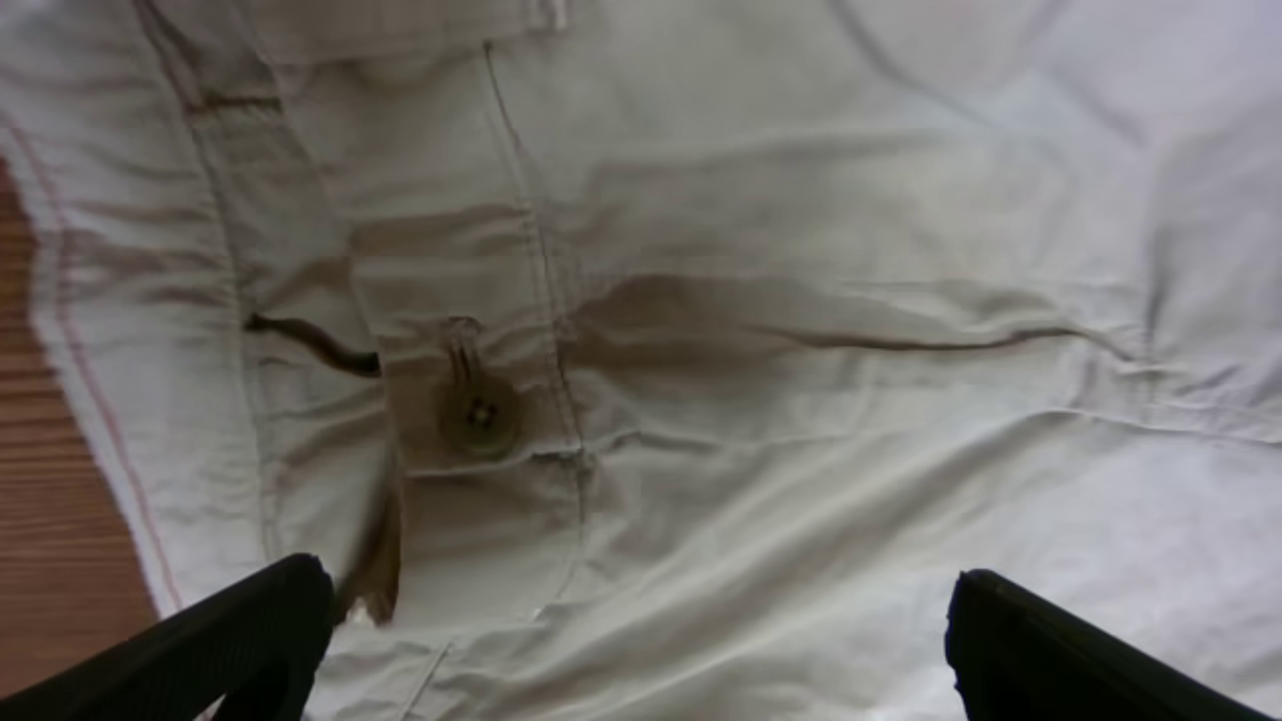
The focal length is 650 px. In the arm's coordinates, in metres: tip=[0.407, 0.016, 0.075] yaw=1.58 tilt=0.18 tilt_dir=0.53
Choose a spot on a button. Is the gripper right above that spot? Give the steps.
Button: at (483, 401)
Where the gripper would land: (611, 308)
Gap right in the image ~ -0.033 m
Gap up in the image ~ -0.022 m
Image right, in the arm's axes = (cos(yaw), sin(yaw)) = (cos(1.58), sin(1.58)) = (-0.009, 1.000)
Image up, in the arm's axes = (-sin(yaw), cos(yaw)) = (-1.000, -0.009)
Move = gap right * image right + gap up * image up = -0.033 * (-0.009, 1.000) + (-0.022) * (-1.000, -0.009) = (0.022, -0.033) m
Goal = tip + move = (0.407, 0.016) + (0.022, -0.033) = (0.429, -0.017) m
Length of the move = sqrt(0.022**2 + (-0.033)**2) = 0.040 m
Lined up (within 0.02 m)? 0.040 >= 0.02, so no
